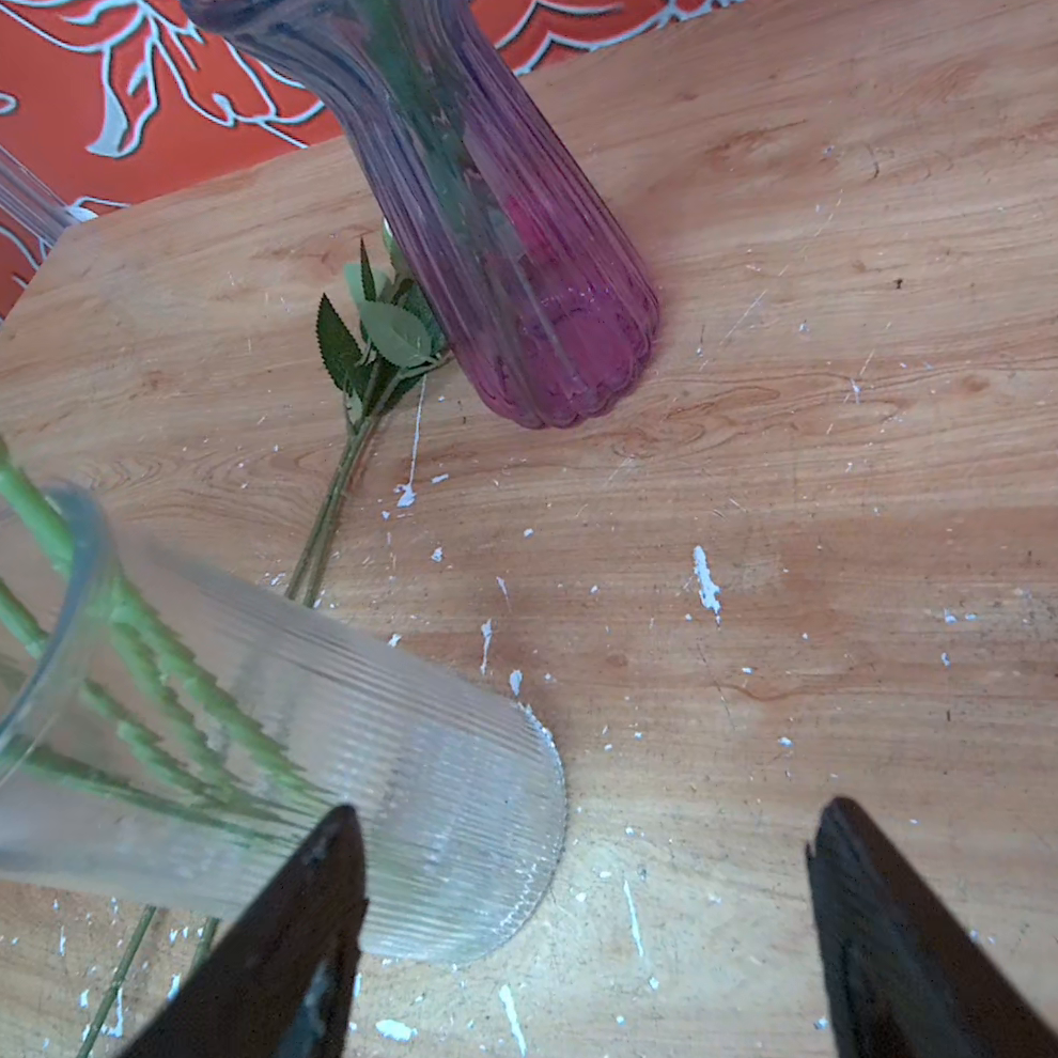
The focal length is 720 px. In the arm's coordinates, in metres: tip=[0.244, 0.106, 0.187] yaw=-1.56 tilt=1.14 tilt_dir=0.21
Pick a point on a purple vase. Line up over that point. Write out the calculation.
Purple vase: pixel (480, 230)
Going straight down, the gripper lands at: (807, 922)
Offset right in the image ~ -0.072 m
Offset up in the image ~ 0.216 m
Image right, in the arm's axes = (cos(yaw), sin(yaw)) = (cos(-1.56), sin(-1.56)) = (0.011, -1.000)
Image up, in the arm's axes = (-sin(yaw), cos(yaw)) = (1.000, 0.011)
Move = offset right * image right + offset up * image up = -0.072 * (0.011, -1.000) + 0.216 * (1.000, 0.011) = (0.215, 0.074) m
New position = tip + move = (0.244, 0.106) + (0.215, 0.074) = (0.459, 0.180) m
Distance to move = sqrt(0.215**2 + 0.074**2) = 0.227 m
Lined up already (within 0.02 m)? 0.227 >= 0.02, so no
